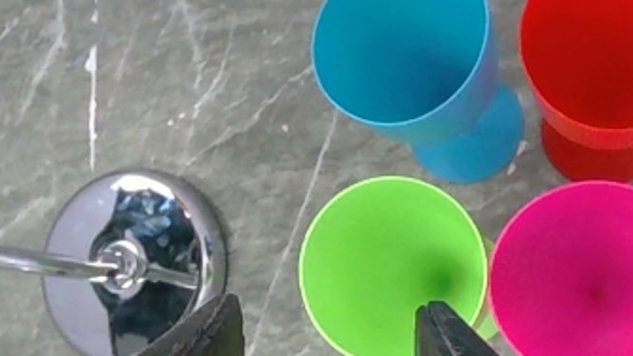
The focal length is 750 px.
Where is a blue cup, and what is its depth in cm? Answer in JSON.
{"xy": [404, 36], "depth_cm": 39.6}
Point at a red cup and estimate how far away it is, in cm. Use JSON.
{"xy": [628, 17], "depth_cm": 35.2}
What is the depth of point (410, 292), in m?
0.40
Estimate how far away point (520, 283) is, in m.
0.33
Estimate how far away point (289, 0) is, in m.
0.54
